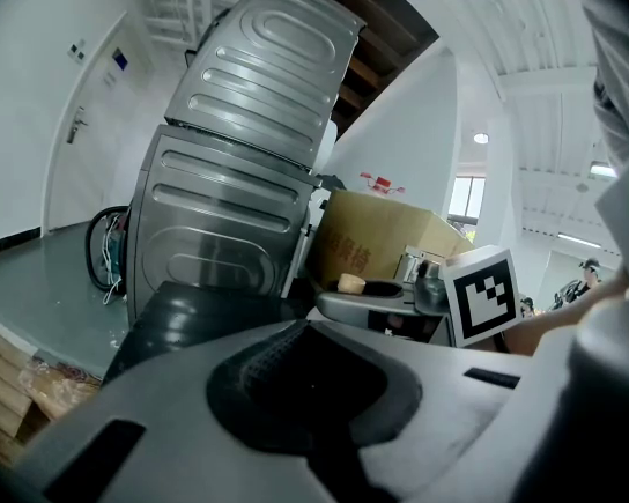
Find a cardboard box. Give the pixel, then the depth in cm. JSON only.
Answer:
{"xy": [384, 246], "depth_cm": 54.2}

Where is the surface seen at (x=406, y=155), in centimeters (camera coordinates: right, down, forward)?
(68.9, -69.8, 110.1)

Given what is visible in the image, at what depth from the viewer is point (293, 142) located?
468mm

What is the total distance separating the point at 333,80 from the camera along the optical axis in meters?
0.447

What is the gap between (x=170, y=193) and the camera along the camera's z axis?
36.6cm

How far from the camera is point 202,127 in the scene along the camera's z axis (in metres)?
0.346

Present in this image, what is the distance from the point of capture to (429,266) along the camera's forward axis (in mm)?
173

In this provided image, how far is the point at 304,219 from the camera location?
1.945 feet

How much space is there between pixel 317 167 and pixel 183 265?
0.544 m

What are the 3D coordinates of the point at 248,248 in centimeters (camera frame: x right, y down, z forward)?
(-20.2, -0.9, 51.2)

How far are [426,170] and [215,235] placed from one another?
1.228 meters

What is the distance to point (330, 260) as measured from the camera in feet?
2.503

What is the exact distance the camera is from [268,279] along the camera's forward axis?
577mm

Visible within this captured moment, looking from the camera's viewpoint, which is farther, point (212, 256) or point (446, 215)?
point (446, 215)

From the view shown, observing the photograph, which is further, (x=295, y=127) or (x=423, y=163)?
(x=423, y=163)

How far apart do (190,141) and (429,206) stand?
1.182 metres

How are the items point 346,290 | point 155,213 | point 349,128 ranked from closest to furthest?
point 346,290 → point 155,213 → point 349,128

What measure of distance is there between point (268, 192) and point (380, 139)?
139.7cm
